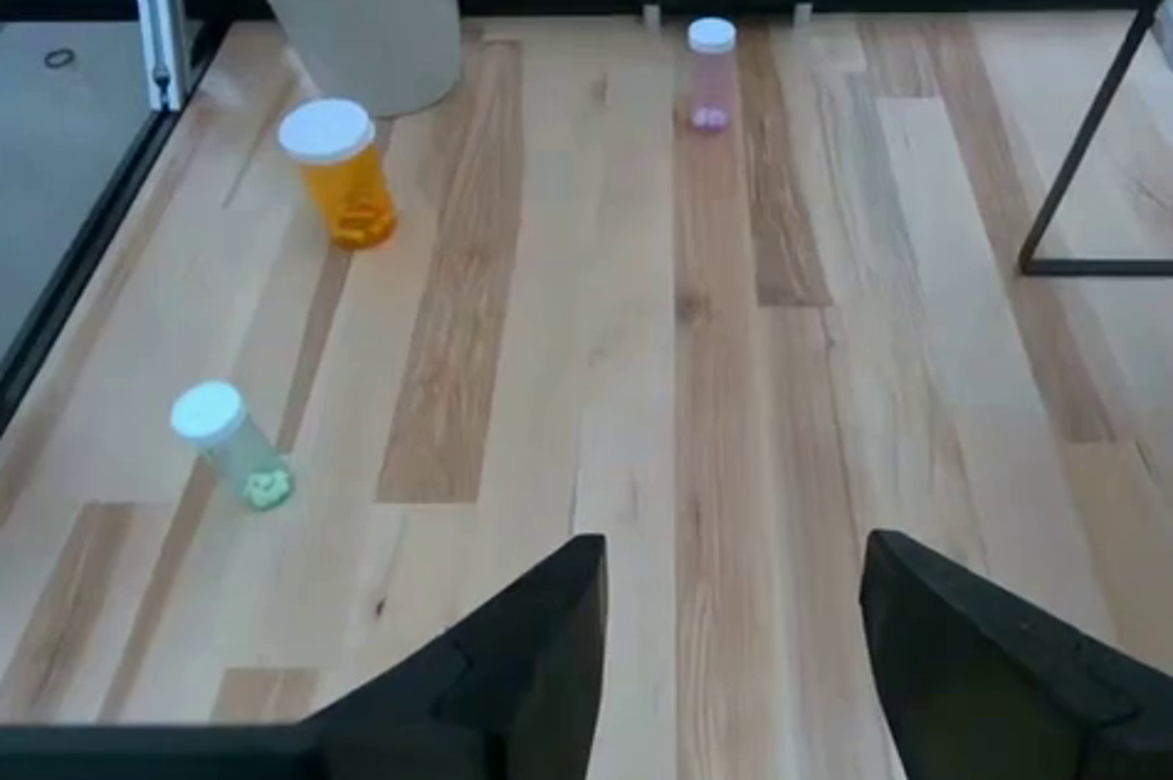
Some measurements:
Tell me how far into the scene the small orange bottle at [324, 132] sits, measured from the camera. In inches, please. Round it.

16

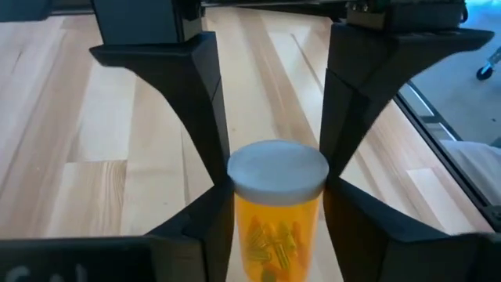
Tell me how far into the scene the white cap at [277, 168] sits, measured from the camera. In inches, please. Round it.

4

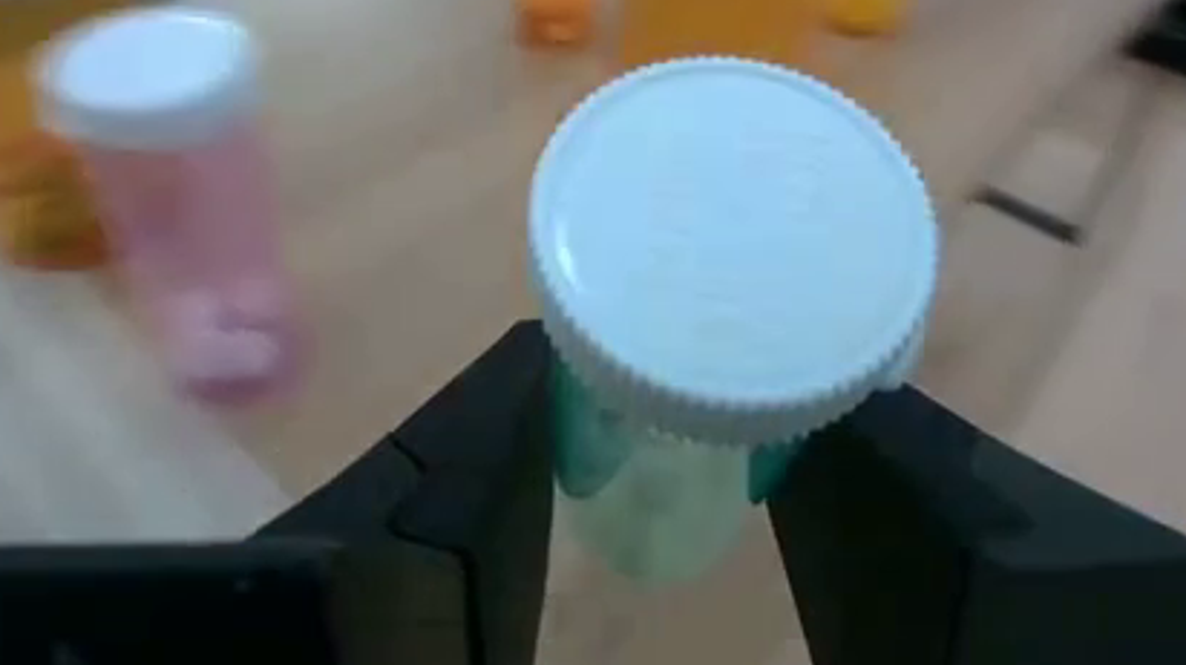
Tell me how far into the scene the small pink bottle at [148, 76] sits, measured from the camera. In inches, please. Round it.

5

